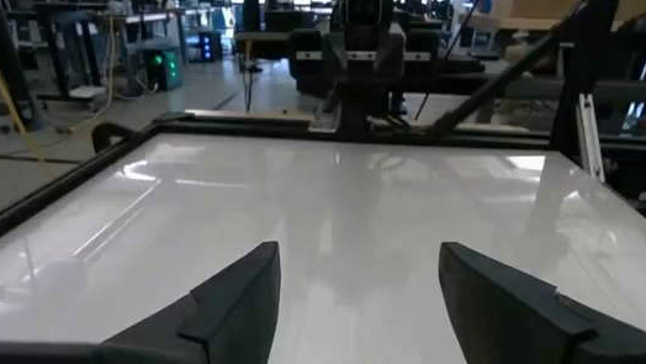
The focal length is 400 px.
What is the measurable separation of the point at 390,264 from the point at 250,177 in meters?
0.271

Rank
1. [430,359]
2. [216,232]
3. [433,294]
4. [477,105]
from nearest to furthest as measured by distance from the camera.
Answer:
[430,359] → [433,294] → [216,232] → [477,105]

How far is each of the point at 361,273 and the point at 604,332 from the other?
329 millimetres

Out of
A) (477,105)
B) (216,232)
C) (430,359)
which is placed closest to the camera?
(430,359)

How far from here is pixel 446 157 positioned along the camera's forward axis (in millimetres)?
667

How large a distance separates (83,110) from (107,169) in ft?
13.103

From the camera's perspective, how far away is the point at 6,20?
323.4 cm

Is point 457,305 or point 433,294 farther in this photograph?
point 433,294

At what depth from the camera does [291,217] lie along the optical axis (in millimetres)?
479

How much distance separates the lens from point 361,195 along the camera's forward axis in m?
0.538

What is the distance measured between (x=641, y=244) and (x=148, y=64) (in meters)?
4.947

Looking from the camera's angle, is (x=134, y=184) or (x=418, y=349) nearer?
(x=418, y=349)

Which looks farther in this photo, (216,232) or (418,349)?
(216,232)

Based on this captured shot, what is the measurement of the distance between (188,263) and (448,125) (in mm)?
511

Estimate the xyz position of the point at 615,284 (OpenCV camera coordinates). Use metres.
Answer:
(0.277, 0.097, 0.368)

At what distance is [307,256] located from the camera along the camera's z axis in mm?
408

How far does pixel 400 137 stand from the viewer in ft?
2.343

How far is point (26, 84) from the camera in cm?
339.7

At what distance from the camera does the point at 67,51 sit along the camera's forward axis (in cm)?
412.9

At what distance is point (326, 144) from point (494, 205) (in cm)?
31.4

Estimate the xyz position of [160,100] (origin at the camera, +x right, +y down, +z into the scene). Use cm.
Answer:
(-167.9, -84.1, 416.9)

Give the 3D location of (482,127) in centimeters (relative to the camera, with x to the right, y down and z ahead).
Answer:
(30.6, -10.4, 76.5)

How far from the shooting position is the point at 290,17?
3.469 ft
